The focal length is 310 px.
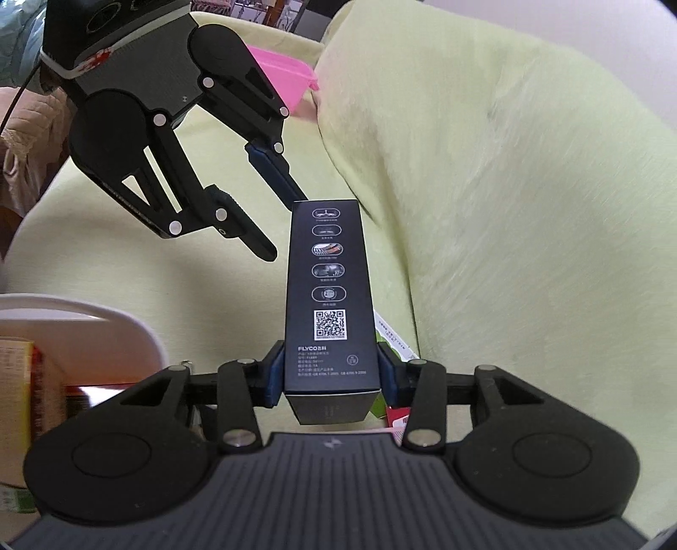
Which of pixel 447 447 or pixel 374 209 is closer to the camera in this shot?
pixel 447 447

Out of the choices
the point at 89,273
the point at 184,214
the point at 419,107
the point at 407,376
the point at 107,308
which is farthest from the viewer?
the point at 419,107

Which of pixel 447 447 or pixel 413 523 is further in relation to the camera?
pixel 447 447

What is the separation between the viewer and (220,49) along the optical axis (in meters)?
0.14

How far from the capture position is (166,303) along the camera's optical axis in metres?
0.32

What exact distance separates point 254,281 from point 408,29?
25.15 inches

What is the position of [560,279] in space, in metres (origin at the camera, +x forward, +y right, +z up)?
(0.241, 0.216, -0.009)

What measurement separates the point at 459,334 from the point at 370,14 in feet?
2.96

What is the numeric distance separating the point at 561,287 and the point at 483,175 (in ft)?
0.59

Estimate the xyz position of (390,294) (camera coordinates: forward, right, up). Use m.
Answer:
(0.486, 0.092, -0.038)

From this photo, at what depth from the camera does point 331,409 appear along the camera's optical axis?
0.12 m

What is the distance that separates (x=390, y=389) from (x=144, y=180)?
0.463ft

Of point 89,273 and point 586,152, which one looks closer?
point 586,152

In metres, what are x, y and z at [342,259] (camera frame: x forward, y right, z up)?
(0.148, 0.005, 0.005)

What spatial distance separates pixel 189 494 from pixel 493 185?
1.307 ft

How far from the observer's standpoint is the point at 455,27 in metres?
0.44

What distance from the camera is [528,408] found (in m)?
0.06

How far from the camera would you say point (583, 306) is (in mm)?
214

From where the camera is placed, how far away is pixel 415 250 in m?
0.46

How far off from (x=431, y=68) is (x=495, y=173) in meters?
0.28

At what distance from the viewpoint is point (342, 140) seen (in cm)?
66.4

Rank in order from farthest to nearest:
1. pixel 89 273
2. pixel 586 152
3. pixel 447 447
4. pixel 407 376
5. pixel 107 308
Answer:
pixel 89 273 > pixel 586 152 > pixel 107 308 > pixel 407 376 > pixel 447 447

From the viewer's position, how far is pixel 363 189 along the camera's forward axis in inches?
24.14
